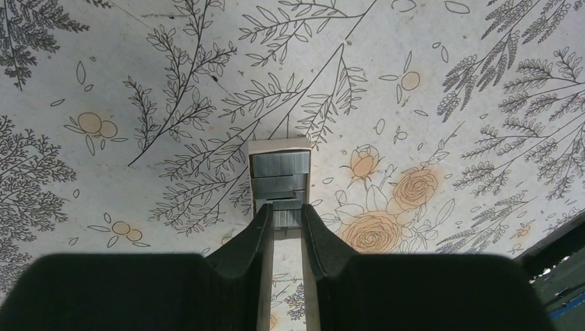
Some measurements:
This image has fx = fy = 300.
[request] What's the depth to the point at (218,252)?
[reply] ~0.082 metres
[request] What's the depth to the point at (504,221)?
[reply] ~0.197 metres
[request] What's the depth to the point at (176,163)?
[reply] ~0.149 metres
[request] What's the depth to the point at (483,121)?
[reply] ~0.159 metres
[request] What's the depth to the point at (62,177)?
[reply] ~0.146 metres
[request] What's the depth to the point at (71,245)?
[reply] ~0.165 metres
